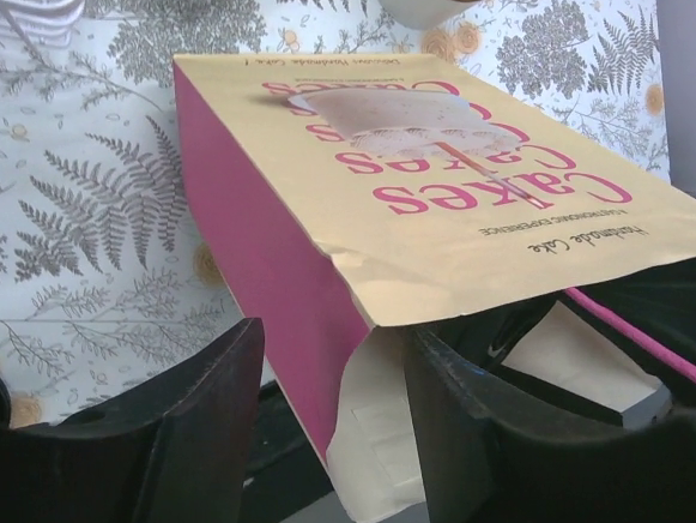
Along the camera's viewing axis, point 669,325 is 17.0 cm out.
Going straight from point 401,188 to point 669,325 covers 10.8 cm.
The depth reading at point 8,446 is 3.9 cm.
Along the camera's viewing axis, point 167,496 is 6.7 cm out.
